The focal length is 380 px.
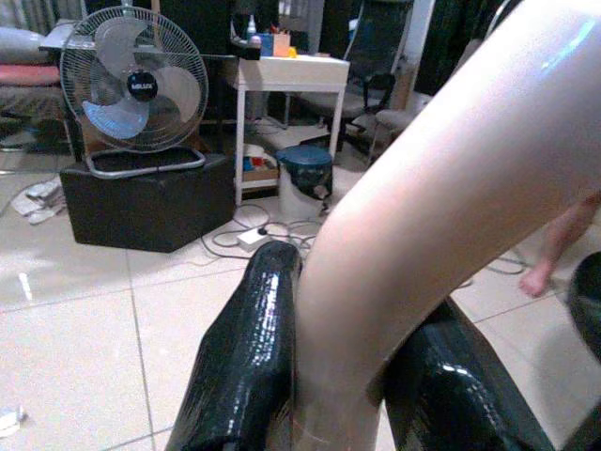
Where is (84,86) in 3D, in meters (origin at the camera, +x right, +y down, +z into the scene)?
(-0.629, -0.389, 1.119)

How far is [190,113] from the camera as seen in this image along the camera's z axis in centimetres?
126.7

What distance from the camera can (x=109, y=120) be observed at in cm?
117.2

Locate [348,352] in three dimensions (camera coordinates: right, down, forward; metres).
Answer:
(0.008, 0.022, 0.064)

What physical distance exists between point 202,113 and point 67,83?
0.394 meters

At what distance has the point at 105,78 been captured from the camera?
1126mm

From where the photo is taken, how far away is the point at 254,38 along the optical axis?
4.796 ft

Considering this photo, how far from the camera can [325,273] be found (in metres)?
0.065

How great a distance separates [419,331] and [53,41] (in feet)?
5.348

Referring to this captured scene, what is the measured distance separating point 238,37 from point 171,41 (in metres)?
0.388

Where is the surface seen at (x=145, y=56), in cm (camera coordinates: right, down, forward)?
(-46.3, -48.8, 114.4)

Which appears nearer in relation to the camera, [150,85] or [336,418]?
[336,418]

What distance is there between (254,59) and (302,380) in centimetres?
147.6

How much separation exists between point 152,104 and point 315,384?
50.61 inches

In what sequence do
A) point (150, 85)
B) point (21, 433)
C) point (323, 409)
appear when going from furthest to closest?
point (150, 85)
point (21, 433)
point (323, 409)

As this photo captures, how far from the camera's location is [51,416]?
0.844m

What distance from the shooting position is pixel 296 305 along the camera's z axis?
7.1 cm

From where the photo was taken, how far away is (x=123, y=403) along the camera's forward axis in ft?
2.900

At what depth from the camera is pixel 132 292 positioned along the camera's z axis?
117.3 centimetres

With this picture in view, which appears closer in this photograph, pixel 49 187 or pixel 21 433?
pixel 21 433

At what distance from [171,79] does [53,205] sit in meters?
0.767

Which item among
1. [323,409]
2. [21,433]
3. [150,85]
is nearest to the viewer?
[323,409]
